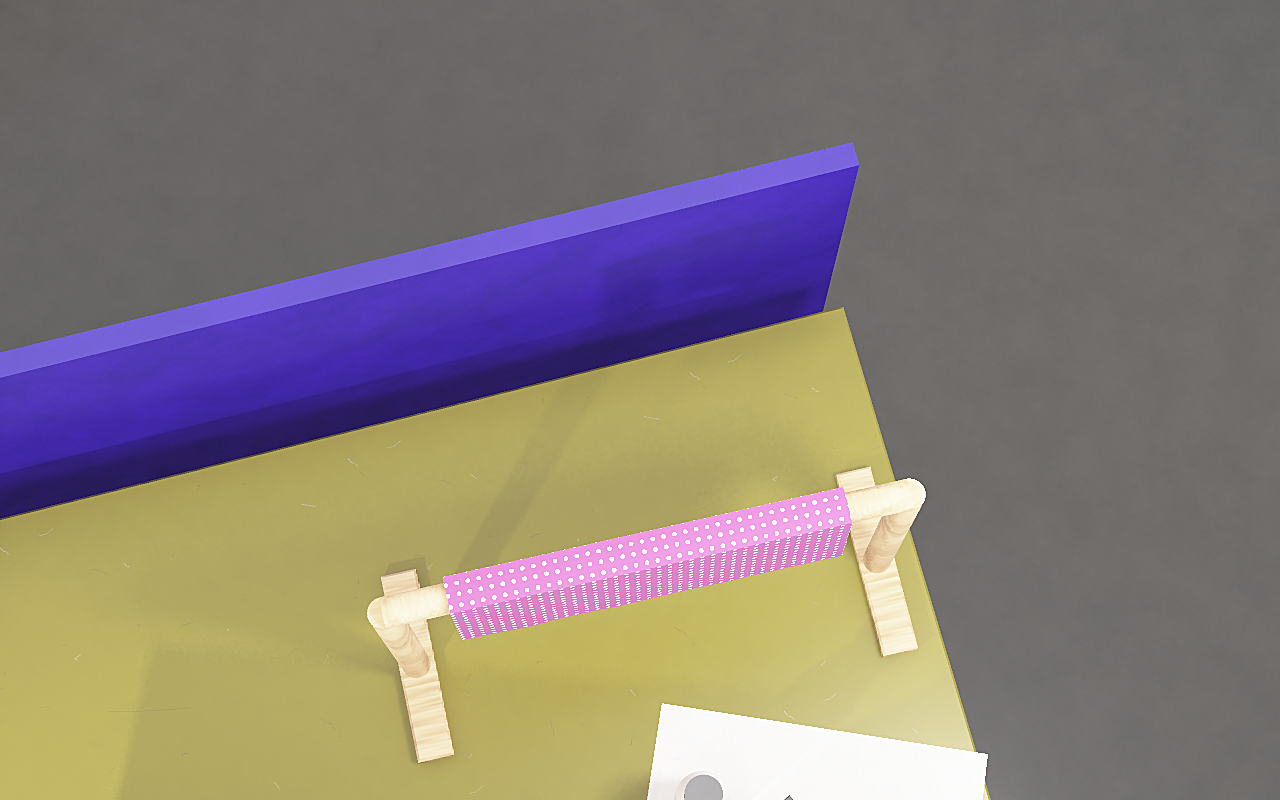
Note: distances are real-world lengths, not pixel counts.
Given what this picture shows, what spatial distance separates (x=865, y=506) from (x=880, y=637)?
10.48 inches

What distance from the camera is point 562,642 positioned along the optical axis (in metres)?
1.90

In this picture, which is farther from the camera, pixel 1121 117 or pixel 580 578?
pixel 1121 117

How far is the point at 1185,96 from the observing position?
2905 millimetres

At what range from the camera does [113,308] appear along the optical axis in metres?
2.83

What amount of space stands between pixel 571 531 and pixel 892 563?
273 mm

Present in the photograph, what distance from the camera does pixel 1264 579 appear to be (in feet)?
8.98

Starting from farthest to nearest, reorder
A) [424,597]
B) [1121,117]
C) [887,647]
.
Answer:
1. [1121,117]
2. [887,647]
3. [424,597]

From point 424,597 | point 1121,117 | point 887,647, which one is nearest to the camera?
point 424,597

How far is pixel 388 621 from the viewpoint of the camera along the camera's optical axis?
1.63 meters

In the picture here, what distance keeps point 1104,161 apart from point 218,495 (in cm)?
140.1

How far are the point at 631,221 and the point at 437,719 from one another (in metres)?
0.45

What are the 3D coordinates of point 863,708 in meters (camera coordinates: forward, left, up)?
(1.883, -0.186, -0.257)

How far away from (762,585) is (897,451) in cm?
90.2

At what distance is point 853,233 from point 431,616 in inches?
52.77

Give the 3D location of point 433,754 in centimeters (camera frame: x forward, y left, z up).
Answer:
(186.2, 17.0, -29.2)

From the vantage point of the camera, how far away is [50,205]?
2871 mm

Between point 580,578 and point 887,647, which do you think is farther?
point 887,647

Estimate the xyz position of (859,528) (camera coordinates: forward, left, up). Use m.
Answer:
(1.911, -0.186, -0.109)

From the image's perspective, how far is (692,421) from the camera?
6.393 feet

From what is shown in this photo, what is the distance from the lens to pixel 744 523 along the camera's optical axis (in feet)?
5.40

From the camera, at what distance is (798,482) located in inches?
76.14

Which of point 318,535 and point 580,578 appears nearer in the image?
point 580,578
